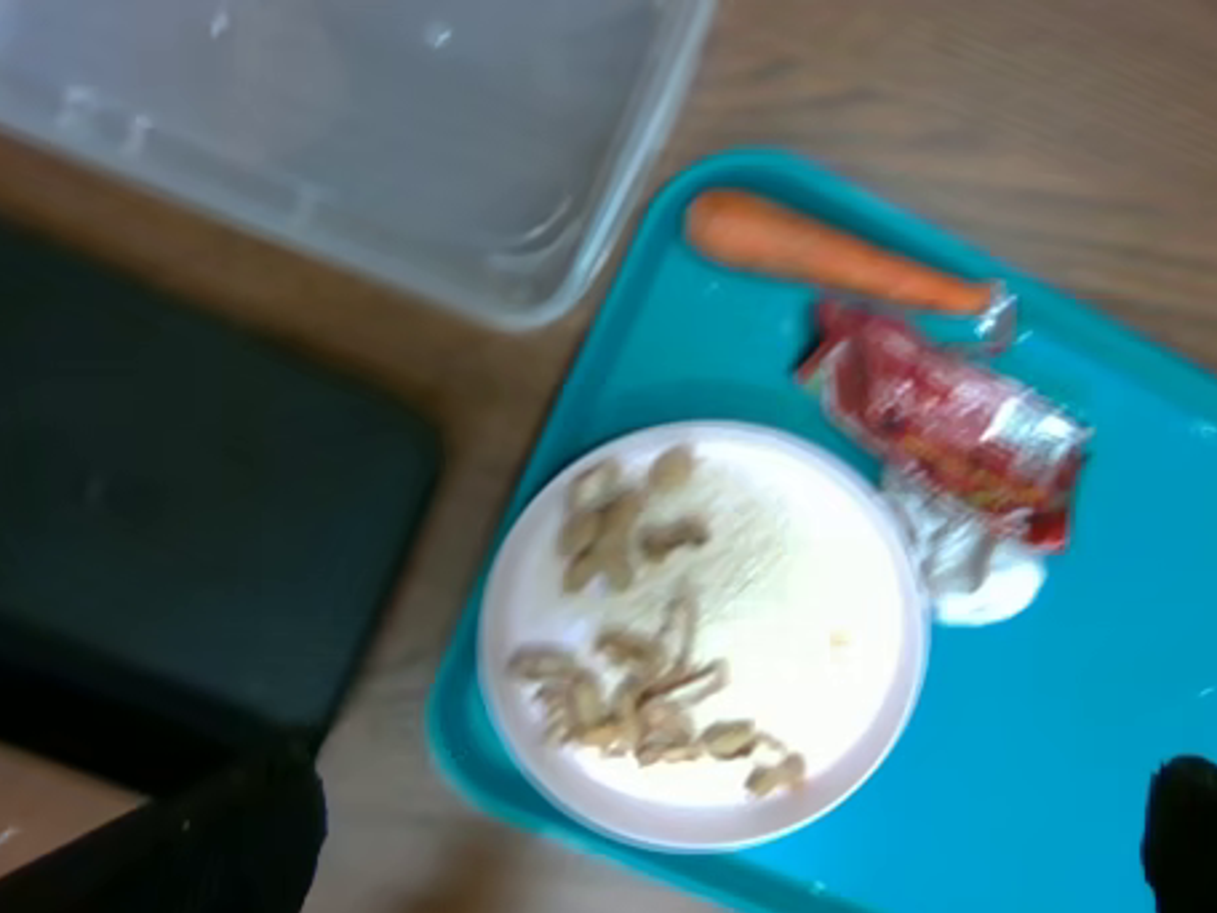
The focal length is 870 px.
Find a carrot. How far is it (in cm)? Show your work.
Position in the image: (761, 238)
Edge pixels: (687, 212), (983, 311)
Size in the image = √((983 - 687)² + (311 - 212)²) = 312 px
Real size ≈ 12.8 cm
Depth = focal length · real size / size in the image = 870 · 12.8 / 312 = 35.7 cm
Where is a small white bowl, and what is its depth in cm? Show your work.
Position in the image: (671, 810)
Edge pixels: (491, 715), (908, 559)
Size in the image = √((908 - 491)² + (715 - 559)²) = 445 px
Real size ≈ 18.9 cm
Depth = focal length · real size / size in the image = 870 · 18.9 / 445 = 37.0 cm
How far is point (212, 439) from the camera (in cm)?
35.3
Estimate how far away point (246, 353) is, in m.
0.349
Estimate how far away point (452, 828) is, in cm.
39.1
